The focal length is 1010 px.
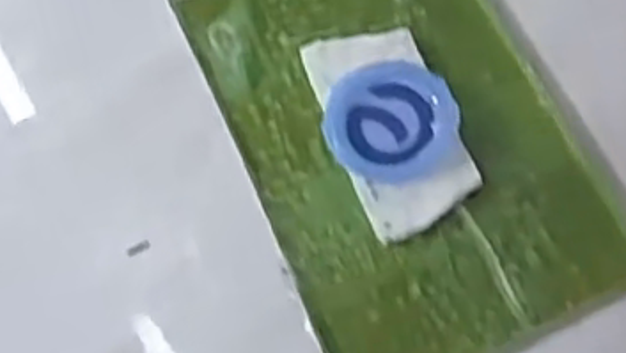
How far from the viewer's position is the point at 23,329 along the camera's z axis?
0.216m

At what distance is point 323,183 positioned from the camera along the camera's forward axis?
214 mm

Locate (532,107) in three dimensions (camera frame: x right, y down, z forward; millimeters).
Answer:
(48, -15, 215)

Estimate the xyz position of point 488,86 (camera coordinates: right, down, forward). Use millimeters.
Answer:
(38, -20, 217)

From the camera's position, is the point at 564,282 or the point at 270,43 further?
the point at 270,43

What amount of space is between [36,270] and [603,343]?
0.120 metres

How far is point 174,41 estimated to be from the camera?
23.2 cm

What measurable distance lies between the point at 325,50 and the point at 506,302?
68 mm

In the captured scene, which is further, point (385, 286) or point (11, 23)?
point (11, 23)

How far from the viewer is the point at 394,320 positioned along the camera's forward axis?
0.206m

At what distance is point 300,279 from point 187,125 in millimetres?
44

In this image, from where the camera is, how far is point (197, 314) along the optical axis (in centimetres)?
21.4

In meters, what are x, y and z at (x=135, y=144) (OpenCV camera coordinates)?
(-0.039, -0.007, 0.227)

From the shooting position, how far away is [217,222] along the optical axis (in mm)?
219

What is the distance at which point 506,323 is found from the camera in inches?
7.95

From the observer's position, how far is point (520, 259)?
0.672 ft

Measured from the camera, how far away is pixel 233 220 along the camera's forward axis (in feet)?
0.718

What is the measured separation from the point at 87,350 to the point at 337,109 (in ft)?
0.236

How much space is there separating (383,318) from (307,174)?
0.035m
